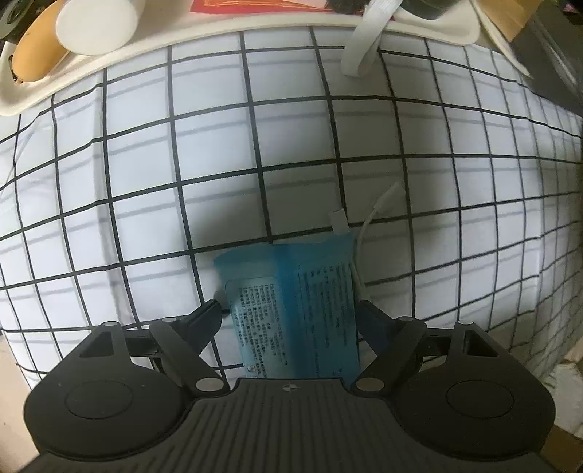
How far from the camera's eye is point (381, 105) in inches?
6.00

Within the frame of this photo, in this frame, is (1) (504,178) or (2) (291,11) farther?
(1) (504,178)

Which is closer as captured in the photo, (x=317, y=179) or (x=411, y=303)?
(x=317, y=179)

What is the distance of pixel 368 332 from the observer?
116mm

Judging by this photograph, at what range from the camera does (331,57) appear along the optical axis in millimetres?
142

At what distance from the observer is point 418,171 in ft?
0.535

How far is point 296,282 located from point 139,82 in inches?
6.13

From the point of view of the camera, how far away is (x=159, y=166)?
13.8 cm

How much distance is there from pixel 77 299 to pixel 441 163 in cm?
27.1

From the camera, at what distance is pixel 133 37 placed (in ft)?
0.362

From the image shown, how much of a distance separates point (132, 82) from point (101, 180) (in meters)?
0.065

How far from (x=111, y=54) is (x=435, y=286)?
0.274m

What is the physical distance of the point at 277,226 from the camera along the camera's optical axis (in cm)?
15.5

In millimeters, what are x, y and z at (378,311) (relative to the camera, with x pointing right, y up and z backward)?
(41, -32, -118)

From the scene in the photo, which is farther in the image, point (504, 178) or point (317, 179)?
point (504, 178)

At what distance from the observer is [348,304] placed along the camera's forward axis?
154 mm

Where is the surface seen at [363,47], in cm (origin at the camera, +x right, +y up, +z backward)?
(4.5, 11.9, -12.9)
